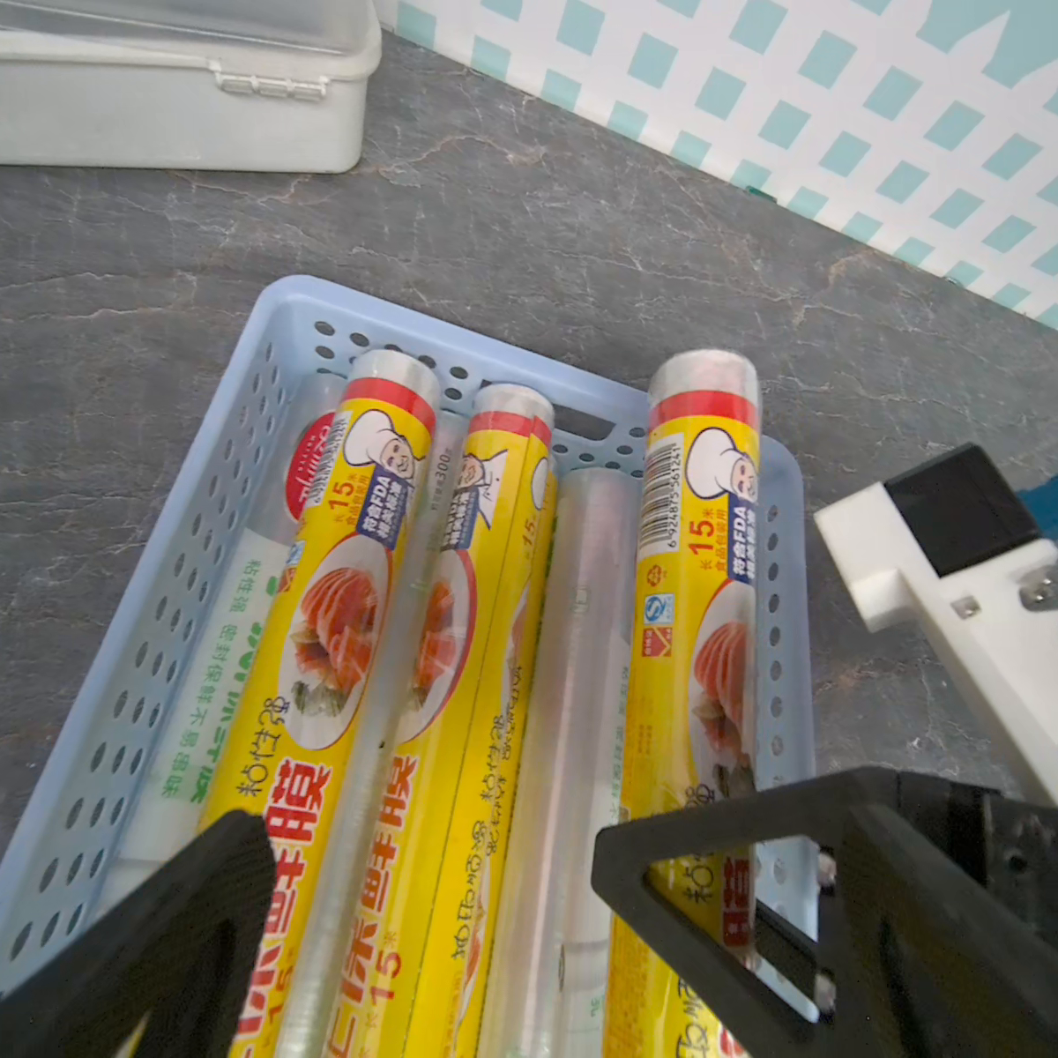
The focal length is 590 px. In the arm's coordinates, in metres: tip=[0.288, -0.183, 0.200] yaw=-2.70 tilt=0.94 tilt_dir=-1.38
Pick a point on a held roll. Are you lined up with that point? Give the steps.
Held roll: at (699, 512)
Spot straight below the gripper: (436, 827)
Offset right in the image ≈ 0.071 m
Offset up in the image ≈ 0.088 m
Image right, in the arm's axes = (cos(yaw), sin(yaw)) = (cos(-2.70), sin(-2.70)) = (-0.904, -0.427)
Image up, in the arm's axes = (-sin(yaw), cos(yaw)) = (0.427, -0.904)
Move = offset right · image right + offset up · image up = 0.071 · (-0.904, -0.427) + 0.088 · (0.427, -0.904) = (-0.027, -0.110) m
Goal = tip + move = (0.288, -0.183) + (-0.027, -0.110) = (0.261, -0.293) m
Distance to move = √((-0.027)² + (-0.110)²) = 0.113 m
Lined up (within 0.02 m)? 0.113 ≥ 0.02, so no
